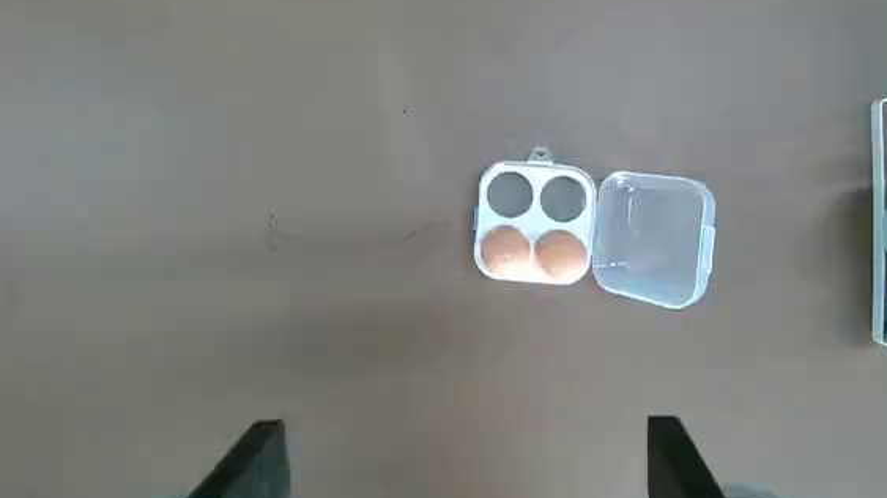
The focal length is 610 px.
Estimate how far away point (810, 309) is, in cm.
57.3
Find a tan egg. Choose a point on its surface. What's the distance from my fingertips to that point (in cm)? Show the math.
Where the fingertips would meet: pixel (472, 421), depth ≈ 15.6 cm
Tan egg: pixel (561, 252), depth ≈ 51.8 cm
Forward = object depth - fingertip depth = 51.8 - 15.6 = 36.2 cm
Right of the fingertips ≈ 5.5 cm
Down from the fingertips ≈ -1.6 cm
Straight-line distance = sqrt(forward^2 + right^2 + down^2) = sqrt(36.2^2 + 5.5^2 + (-1.6)^2) = 36.7 cm
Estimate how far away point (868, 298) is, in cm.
57.2
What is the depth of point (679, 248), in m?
0.50
